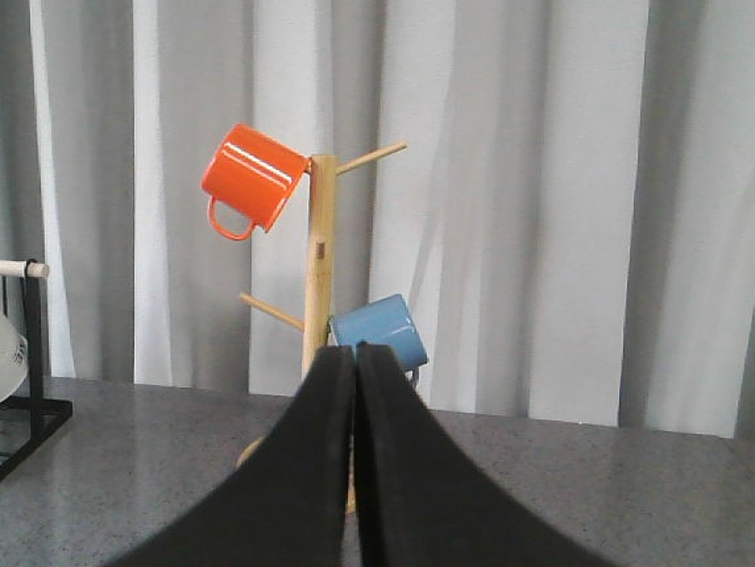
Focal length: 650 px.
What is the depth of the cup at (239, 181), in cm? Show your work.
True size ≈ 6.4 cm
Edges: (210, 165), (282, 206)
Size in pixels = √((282 - 210)² + (206 - 165)²) = 83 px
Depth = focal length · true size / size in pixels = 650 · 6.4 / 83 = 50.1 cm
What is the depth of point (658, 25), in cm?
64.1
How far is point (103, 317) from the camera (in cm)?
76.3
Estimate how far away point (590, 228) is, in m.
0.662
